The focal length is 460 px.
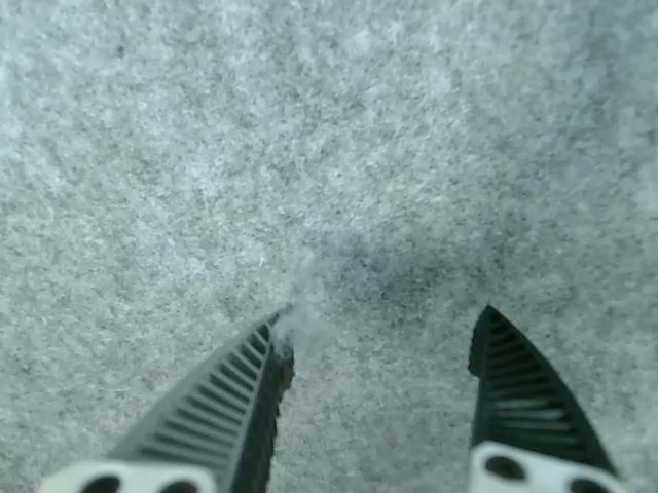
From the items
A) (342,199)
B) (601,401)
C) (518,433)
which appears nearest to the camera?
(518,433)

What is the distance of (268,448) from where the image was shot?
0.094 metres

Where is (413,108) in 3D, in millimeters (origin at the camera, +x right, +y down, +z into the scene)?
(23, -37, 121)

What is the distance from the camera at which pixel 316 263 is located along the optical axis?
0.478 ft

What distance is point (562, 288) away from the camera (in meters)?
0.147

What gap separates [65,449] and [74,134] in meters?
0.137

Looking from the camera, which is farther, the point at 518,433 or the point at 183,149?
the point at 183,149

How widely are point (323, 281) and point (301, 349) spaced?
3.0cm

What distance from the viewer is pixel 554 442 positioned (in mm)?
78

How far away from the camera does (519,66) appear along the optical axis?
0.115 m

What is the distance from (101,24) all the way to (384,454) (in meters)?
0.176

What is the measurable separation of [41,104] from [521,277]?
0.146 m

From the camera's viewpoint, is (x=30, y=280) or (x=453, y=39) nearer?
(x=453, y=39)

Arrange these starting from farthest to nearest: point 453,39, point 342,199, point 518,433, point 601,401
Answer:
point 601,401 → point 342,199 → point 453,39 → point 518,433

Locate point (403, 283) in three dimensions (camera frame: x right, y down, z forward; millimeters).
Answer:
(24, 11, 149)

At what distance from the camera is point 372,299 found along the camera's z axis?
15.2 centimetres

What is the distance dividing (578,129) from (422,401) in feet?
0.350

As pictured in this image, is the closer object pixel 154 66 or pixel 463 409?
pixel 154 66

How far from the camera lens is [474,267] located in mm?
144

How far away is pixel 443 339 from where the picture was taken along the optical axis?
0.159 meters

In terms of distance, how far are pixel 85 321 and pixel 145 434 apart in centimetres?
9.4

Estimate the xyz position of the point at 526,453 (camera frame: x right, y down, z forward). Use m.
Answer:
(0.031, 0.032, 0.072)

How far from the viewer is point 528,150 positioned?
0.125m
